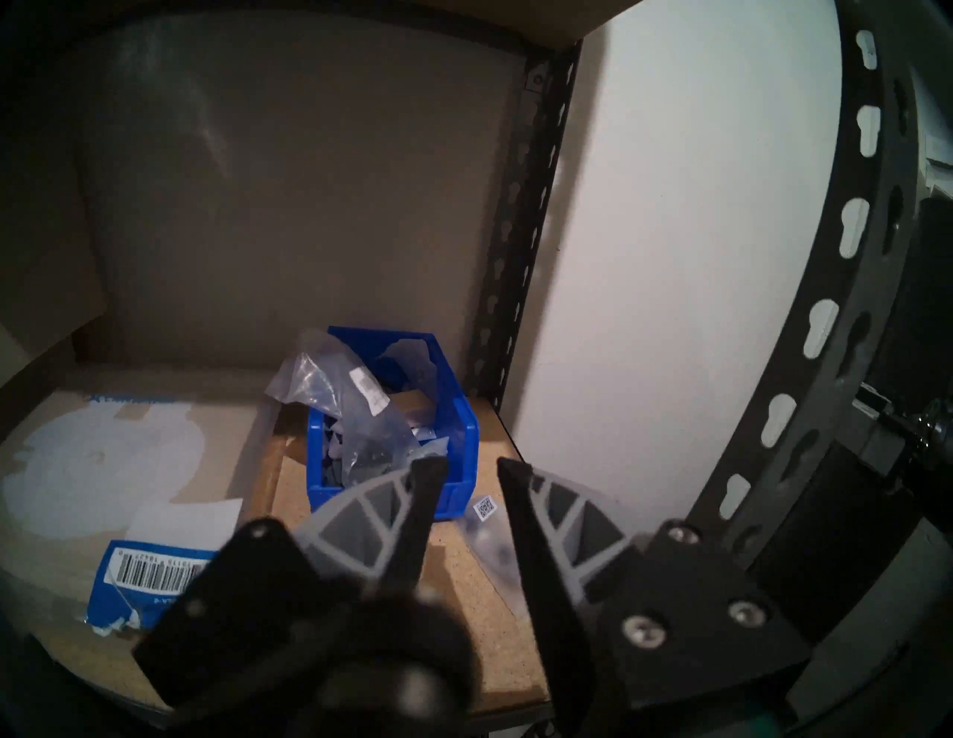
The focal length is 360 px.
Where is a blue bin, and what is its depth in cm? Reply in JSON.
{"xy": [455, 421], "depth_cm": 25.6}
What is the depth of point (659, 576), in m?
0.062
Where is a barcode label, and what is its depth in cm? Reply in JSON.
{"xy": [365, 382], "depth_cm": 21.8}
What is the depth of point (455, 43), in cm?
28.5
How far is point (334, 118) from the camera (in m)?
0.294
